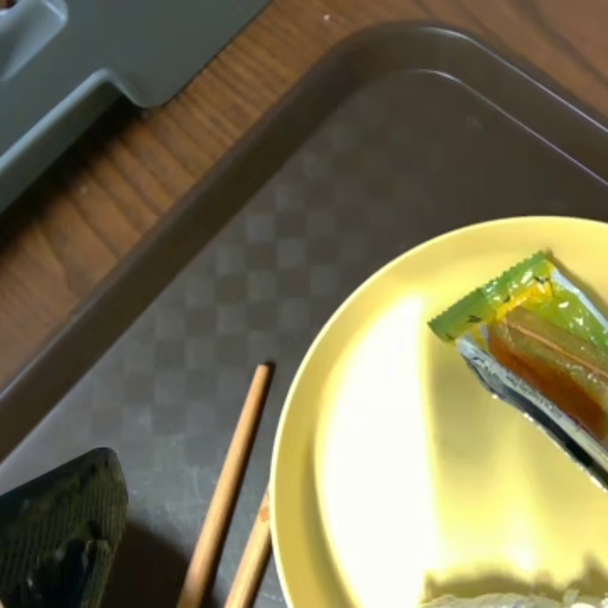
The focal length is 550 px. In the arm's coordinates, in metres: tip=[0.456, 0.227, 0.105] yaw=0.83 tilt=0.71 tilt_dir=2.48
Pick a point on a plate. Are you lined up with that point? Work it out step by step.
Plate: at (434, 504)
Going straight down, the gripper lands at: (405, 480)
Error right in the picture ≈ 0.010 m
Error up in the picture ≈ -0.008 m
Picture right, in the arm's axes = (cos(yaw), sin(yaw)) = (cos(0.83), sin(0.83)) = (0.675, 0.738)
Picture up, in the arm's axes = (-sin(yaw), cos(yaw)) = (-0.738, 0.675)
Move = error right × picture right + error up × picture up = 0.010 × (0.675, 0.738) + (-0.008) × (-0.738, 0.675) = (0.013, 0.002) m
Goal = tip + move = (0.456, 0.227) + (0.013, 0.002) = (0.469, 0.229) m
Length of the move = √(0.013² + 0.002²) = 0.013 m
Lined up (within 0.02 m)? 0.013 < 0.02, so yes
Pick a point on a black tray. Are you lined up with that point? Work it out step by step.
Black tray: at (423, 141)
Going straight down, the gripper lands at: (405, 480)
Error right in the picture ≈ 0.007 m
Error up in the picture ≈ 0.136 m
Picture right, in the arm's axes = (cos(yaw), sin(yaw)) = (cos(0.83), sin(0.83)) = (0.675, 0.738)
Picture up, in the arm's axes = (-sin(yaw), cos(yaw)) = (-0.738, 0.675)
Move = error right × picture right + error up × picture up = 0.007 × (0.675, 0.738) + 0.136 × (-0.738, 0.675) = (-0.096, 0.097) m
Goal = tip + move = (0.456, 0.227) + (-0.096, 0.097) = (0.360, 0.324) m
Length of the move = √((-0.096)² + 0.097²) = 0.136 m
Lined up (within 0.02 m)? 0.136 ≥ 0.02, so no
